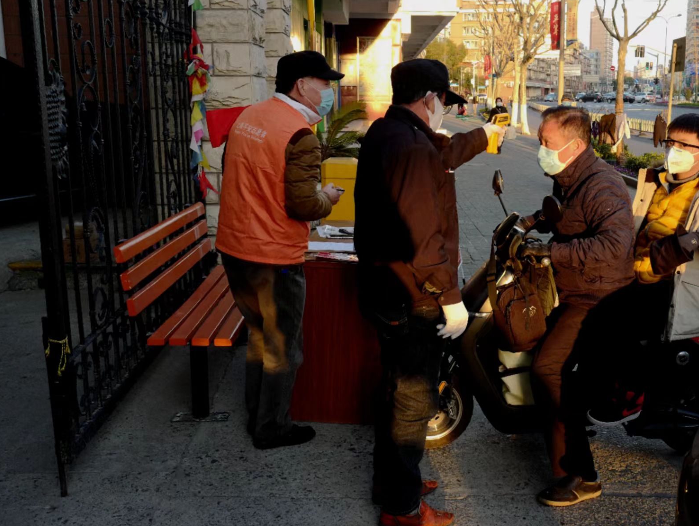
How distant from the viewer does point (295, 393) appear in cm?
431

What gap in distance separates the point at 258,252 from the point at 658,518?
7.35 feet

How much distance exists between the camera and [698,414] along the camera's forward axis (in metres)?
3.63

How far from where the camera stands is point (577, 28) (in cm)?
5880

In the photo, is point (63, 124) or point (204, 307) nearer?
point (63, 124)

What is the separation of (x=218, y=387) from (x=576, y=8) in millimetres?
44651

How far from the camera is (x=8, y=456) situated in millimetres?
3943

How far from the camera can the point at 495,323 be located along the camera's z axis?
3.55 m

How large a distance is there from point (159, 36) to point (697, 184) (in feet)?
11.8

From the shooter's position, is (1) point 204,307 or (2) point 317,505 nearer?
(2) point 317,505

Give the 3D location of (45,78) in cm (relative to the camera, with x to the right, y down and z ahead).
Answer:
(-136, -83, 336)

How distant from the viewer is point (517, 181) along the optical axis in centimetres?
1582

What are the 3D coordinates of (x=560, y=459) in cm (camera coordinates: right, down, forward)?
(99, 92, 353)

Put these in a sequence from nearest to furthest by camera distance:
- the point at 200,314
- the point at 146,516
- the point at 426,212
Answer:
the point at 426,212 → the point at 146,516 → the point at 200,314

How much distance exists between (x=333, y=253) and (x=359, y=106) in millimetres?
5777

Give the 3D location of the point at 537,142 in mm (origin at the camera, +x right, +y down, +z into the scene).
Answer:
(6820, -4366, 27335)

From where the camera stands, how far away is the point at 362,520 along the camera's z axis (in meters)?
3.40

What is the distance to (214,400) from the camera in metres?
4.73

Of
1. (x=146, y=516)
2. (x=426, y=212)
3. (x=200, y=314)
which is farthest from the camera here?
(x=200, y=314)

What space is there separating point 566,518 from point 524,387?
623 mm

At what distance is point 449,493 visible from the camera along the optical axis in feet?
11.9

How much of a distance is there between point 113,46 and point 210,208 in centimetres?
226

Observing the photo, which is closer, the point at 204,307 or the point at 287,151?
the point at 287,151
